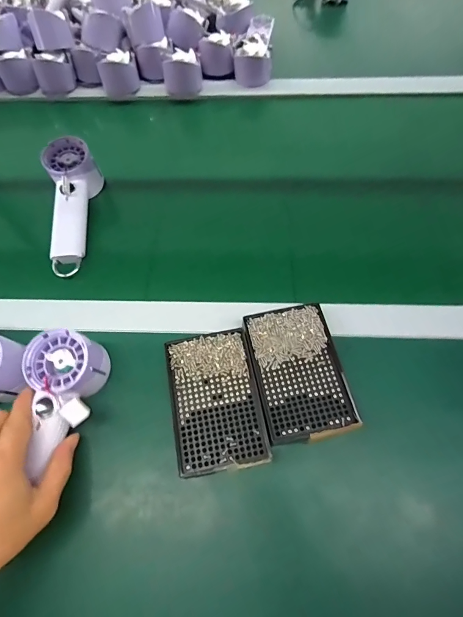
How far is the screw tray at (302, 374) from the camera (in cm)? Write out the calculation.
Edges: (285, 308), (318, 440)
Actual size ≈ 14.2 cm
Apparent size = √((318 - 285)² + (440 - 308)²) = 136 px
Focal length ≈ 360 px
Distance from the camera = focal length · actual size / apparent size = 360 · 14.2 / 136 = 37.6 cm
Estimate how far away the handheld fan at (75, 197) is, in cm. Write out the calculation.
Edges: (62, 137), (73, 275)
Actual size ≈ 19.0 cm
Apparent size = √((73 - 62)² + (275 - 137)²) = 138 px
Distance from the camera = focal length · actual size / apparent size = 360 · 19.0 / 138 = 49.6 cm
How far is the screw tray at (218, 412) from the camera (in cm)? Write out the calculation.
Edges: (201, 334), (226, 469)
Actual size ≈ 14.0 cm
Apparent size = √((226 - 201)² + (469 - 334)²) = 137 px
Distance from the camera = focal length · actual size / apparent size = 360 · 14.0 / 137 = 36.8 cm
